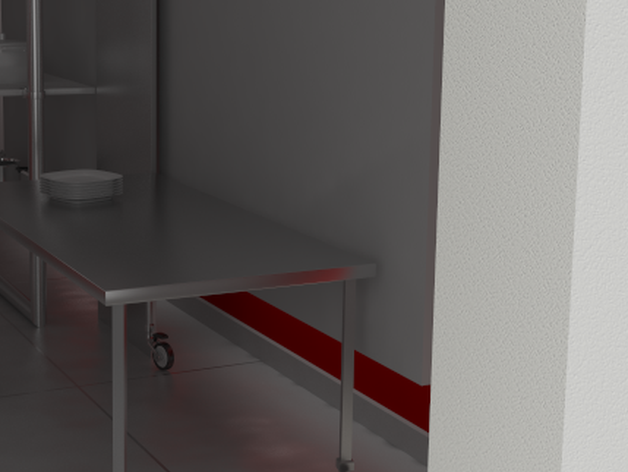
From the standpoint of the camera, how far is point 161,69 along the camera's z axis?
15.2 feet

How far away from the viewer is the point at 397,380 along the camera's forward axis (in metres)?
3.94

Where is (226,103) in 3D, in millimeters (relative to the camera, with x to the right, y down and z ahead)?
(-282, -427, 4168)

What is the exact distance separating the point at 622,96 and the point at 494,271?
0.99 feet

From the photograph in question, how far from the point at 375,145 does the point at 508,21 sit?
5.59 ft

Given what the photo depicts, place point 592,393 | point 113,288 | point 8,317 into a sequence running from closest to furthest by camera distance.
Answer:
1. point 592,393
2. point 113,288
3. point 8,317

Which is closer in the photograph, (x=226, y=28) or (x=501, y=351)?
(x=501, y=351)

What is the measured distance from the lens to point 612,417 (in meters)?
1.65

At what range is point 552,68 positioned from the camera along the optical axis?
157 cm

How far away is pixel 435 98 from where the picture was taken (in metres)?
3.10

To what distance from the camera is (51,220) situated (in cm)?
375

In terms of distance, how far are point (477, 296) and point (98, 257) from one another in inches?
68.0

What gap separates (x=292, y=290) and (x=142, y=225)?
1.59 feet

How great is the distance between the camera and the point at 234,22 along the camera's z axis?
13.3 feet

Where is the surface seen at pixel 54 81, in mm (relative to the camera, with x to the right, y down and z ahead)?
(-1076, -643, 5395)

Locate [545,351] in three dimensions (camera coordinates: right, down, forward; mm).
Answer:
(291, 144, 1634)

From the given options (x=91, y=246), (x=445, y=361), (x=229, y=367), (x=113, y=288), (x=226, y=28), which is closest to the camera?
(x=445, y=361)

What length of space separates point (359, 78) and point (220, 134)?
0.94m

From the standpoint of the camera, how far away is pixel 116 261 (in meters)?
3.26

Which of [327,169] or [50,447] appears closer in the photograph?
[327,169]

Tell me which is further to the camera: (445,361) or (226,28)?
(226,28)

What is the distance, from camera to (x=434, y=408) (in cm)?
188

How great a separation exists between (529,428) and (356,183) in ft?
5.98
